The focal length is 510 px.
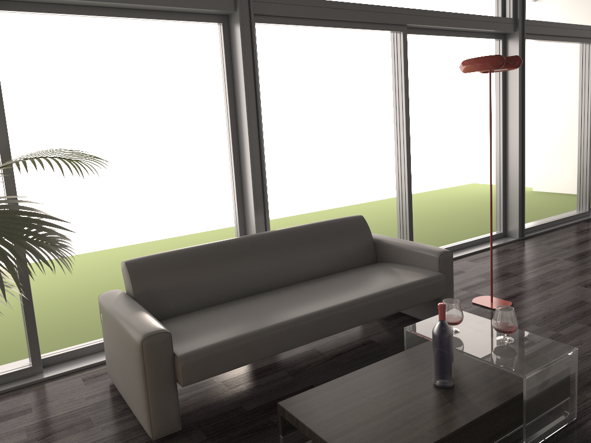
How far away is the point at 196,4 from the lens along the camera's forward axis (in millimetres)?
3401

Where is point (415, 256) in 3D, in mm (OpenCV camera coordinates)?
(820, 373, 3484)

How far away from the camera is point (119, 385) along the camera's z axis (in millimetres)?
2725

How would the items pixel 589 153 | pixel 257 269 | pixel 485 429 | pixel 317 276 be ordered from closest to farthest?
1. pixel 485 429
2. pixel 257 269
3. pixel 317 276
4. pixel 589 153

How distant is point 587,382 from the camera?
2657mm

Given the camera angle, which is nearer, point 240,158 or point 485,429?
point 485,429

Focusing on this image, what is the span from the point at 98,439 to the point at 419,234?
4.56m

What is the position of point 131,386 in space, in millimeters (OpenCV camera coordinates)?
(-790, 894, 2469)

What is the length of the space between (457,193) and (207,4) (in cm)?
685

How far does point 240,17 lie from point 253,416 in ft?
8.40

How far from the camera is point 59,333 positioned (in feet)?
12.4

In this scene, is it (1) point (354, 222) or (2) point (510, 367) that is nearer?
(2) point (510, 367)

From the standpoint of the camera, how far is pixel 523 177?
18.3ft

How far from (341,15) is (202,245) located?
218 cm

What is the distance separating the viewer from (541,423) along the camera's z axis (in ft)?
7.13

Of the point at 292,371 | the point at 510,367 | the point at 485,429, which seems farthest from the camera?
the point at 292,371

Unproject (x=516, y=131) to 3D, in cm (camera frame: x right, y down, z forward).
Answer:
(237, -75, 547)

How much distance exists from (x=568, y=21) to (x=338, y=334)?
715 cm

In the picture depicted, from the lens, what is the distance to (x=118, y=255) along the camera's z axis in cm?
612

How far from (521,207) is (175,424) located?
456cm

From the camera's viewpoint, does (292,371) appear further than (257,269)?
No

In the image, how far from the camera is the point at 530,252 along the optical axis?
5.13 metres

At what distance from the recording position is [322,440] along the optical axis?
1.92 metres
